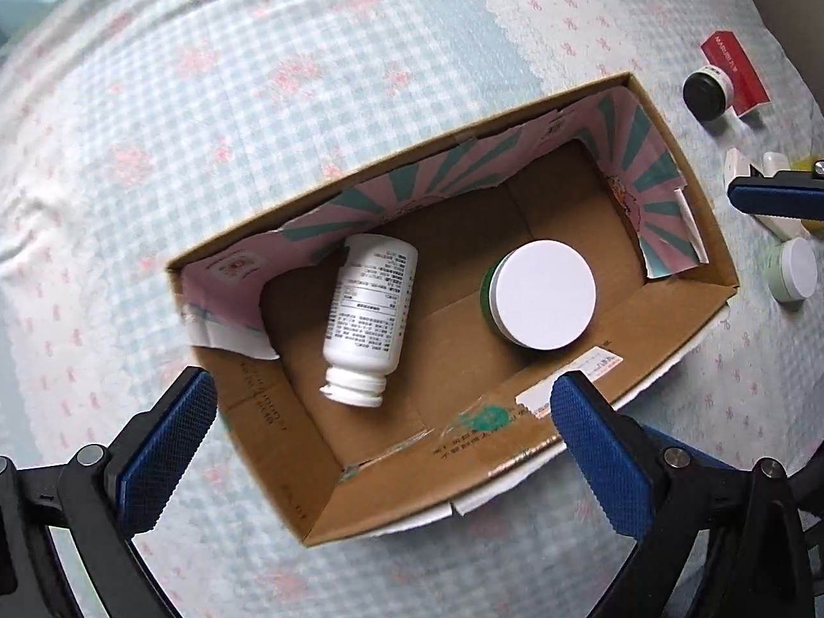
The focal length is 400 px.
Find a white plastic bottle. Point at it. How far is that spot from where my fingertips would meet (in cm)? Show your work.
Where the fingertips would meet: pixel (383, 379), depth ≈ 13.1 cm
White plastic bottle: pixel (376, 276), depth ≈ 24.9 cm
Ahead = object depth − fingertip depth = 24.9 − 13.1 = 11.8 cm
Right of the fingertips ≈ -0.5 cm
Down from the fingertips ≈ -3.5 cm
Total distance = √(ahead² + right² + down²) = √(11.8² + (-0.5)² + (-3.5)²) = 12.3 cm
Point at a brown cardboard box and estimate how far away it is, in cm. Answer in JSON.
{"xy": [340, 471], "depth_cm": 26.1}
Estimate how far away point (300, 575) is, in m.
0.261
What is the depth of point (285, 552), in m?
0.262
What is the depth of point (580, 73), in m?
0.311
